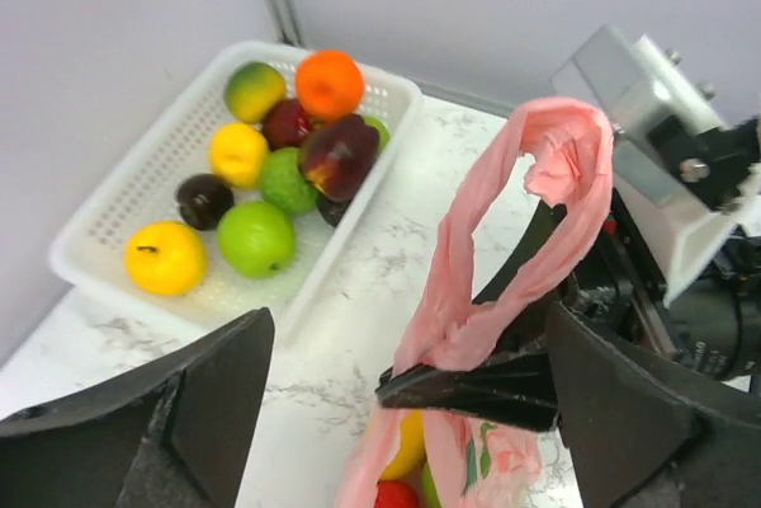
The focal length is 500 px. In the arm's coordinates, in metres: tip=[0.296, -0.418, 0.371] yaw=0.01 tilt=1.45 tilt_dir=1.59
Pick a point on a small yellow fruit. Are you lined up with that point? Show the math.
Small yellow fruit: pixel (410, 455)
Spot straight below the gripper: (426, 400)
Gap right in the picture ≈ -0.029 m
Gap up in the picture ≈ 0.020 m (measured parallel to the ground, though from here the point appears below the landing spot)
Picture right, in the arm's axes = (cos(yaw), sin(yaw)) = (cos(0.01), sin(0.01)) = (1.000, 0.010)
Picture up, in the arm's axes = (-sin(yaw), cos(yaw)) = (-0.010, 1.000)
Move = gap right * picture right + gap up * picture up = -0.029 * (1.000, 0.010) + 0.020 * (-0.010, 1.000) = (-0.029, 0.020) m
New position = tip + move = (0.296, -0.418) + (-0.029, 0.020) = (0.267, -0.398) m
Distance to move = sqrt((-0.029)^2 + 0.020^2) = 0.035 m
Lined up (within 0.02 m)? 0.035 >= 0.02, so no
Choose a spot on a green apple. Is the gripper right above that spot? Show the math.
Green apple: pixel (255, 233)
Spot straight below the gripper: (426, 400)
Gap right in the picture ≈ -0.178 m
Gap up in the picture ≈ 0.224 m
Picture right, in the arm's axes = (cos(yaw), sin(yaw)) = (cos(0.01), sin(0.01)) = (1.000, 0.010)
Picture up, in the arm's axes = (-sin(yaw), cos(yaw)) = (-0.010, 1.000)
Move = gap right * picture right + gap up * picture up = -0.178 * (1.000, 0.010) + 0.224 * (-0.010, 1.000) = (-0.180, 0.222) m
New position = tip + move = (0.296, -0.418) + (-0.180, 0.222) = (0.116, -0.196) m
Distance to move = sqrt((-0.180)^2 + 0.222^2) = 0.286 m
Lined up (within 0.02 m)? 0.286 >= 0.02, so no
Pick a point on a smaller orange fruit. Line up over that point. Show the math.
Smaller orange fruit: pixel (331, 86)
Spot straight below the gripper: (426, 400)
Gap right in the picture ≈ -0.100 m
Gap up in the picture ≈ 0.369 m
Picture right, in the arm's axes = (cos(yaw), sin(yaw)) = (cos(0.01), sin(0.01)) = (1.000, 0.010)
Picture up, in the arm's axes = (-sin(yaw), cos(yaw)) = (-0.010, 1.000)
Move = gap right * picture right + gap up * picture up = -0.100 * (1.000, 0.010) + 0.369 * (-0.010, 1.000) = (-0.104, 0.368) m
New position = tip + move = (0.296, -0.418) + (-0.104, 0.368) = (0.192, -0.050) m
Distance to move = sqrt((-0.104)^2 + 0.368^2) = 0.382 m
Lined up before moving (within 0.02 m)? 0.382 >= 0.02, so no
